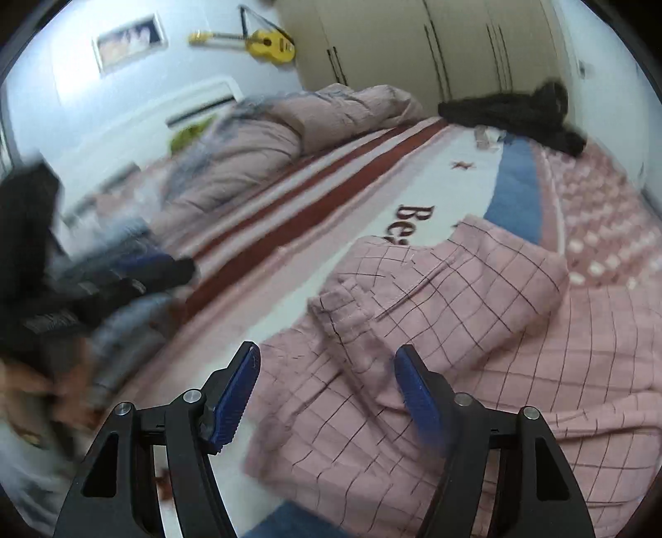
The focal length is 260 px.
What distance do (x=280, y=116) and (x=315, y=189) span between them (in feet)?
1.335

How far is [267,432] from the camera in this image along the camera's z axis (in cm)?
13.6

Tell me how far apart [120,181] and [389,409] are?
1557 millimetres

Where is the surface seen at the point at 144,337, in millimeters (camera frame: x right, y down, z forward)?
(-210, 64, 236)

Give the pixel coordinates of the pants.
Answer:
(476, 331)

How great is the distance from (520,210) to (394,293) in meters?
0.262

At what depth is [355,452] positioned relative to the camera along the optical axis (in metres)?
0.115

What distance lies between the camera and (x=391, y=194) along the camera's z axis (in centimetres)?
37.9

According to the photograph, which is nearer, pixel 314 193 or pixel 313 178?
pixel 314 193

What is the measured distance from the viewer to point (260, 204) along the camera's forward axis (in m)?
0.539

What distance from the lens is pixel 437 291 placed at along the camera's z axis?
0.144 meters

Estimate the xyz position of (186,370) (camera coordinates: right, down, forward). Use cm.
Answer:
(-14.0, 8.9, 21.9)

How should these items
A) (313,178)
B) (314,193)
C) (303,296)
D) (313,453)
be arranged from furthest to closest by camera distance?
(313,178) > (314,193) > (303,296) > (313,453)

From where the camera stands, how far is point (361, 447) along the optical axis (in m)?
0.116

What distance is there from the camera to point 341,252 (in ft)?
0.980

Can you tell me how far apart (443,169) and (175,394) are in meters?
0.524

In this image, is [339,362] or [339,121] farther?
[339,121]

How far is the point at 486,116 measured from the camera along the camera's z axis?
56.7cm
